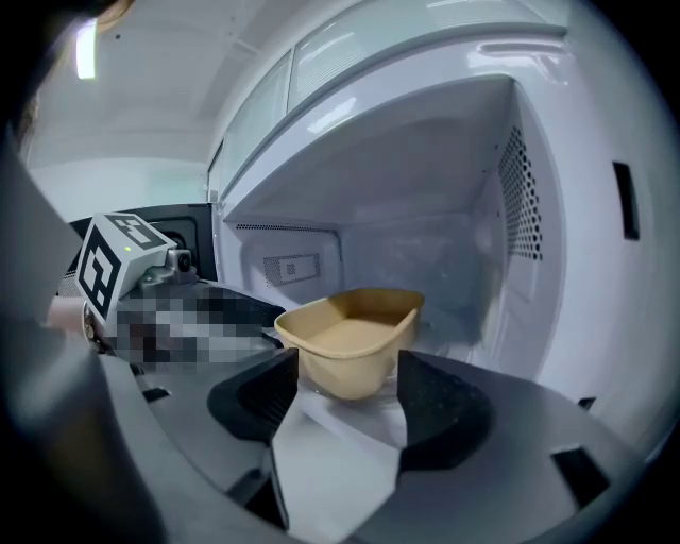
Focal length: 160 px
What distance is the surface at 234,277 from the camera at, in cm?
Maybe 20.5 centimetres.
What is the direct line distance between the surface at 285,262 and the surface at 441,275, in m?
Somewhere around 0.297 metres.
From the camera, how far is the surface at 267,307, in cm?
Estimated at 16.2 centimetres.
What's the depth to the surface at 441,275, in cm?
27.2 centimetres.
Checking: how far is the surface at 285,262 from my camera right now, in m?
Its depth is about 0.301 metres.
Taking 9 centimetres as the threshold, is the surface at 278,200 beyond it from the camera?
Yes.
